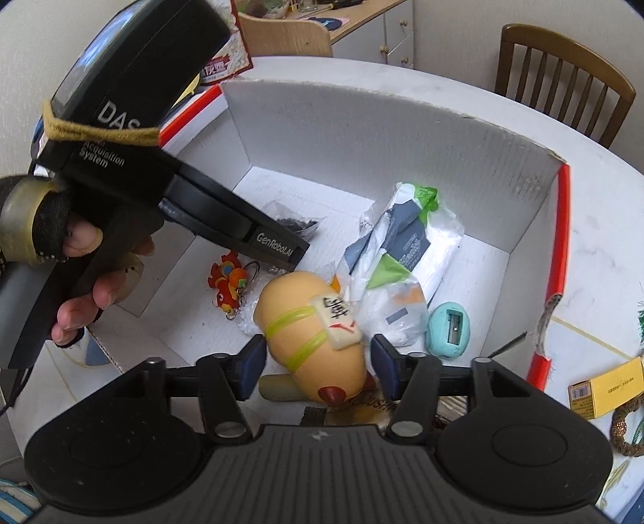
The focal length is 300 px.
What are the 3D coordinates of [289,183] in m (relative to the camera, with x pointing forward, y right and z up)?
(0.282, -0.026, 0.085)

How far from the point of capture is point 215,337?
22.0 cm

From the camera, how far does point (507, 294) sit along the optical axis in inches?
6.62

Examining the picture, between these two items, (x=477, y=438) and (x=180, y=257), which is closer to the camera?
(x=477, y=438)

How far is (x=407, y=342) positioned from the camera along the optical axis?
0.17 metres

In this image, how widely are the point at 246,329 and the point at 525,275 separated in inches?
7.38

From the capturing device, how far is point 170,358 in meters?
0.19

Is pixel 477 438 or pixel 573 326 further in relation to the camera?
pixel 573 326

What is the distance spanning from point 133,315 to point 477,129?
0.30 m

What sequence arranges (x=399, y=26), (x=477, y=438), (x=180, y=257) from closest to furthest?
(x=477, y=438), (x=180, y=257), (x=399, y=26)

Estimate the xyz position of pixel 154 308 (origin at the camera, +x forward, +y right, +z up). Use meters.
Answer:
(0.242, -0.144, -0.032)

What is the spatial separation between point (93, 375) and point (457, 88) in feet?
1.78

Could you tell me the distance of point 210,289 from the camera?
0.24 m

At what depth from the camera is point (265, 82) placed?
0.20m

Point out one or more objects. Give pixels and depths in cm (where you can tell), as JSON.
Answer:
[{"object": "box", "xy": [362, 133], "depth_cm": 20.4}, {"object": "bag", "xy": [293, 224]}, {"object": "yellow carton", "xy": [604, 387]}, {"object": "red fish keychain", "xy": [227, 282], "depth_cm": 22.8}, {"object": "chair", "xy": [570, 55]}, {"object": "orange egg-shaped toy", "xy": [314, 334], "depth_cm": 12.1}]

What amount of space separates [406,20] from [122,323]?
0.97 meters

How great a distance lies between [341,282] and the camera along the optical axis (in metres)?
0.18

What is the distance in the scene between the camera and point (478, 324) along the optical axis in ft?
0.58
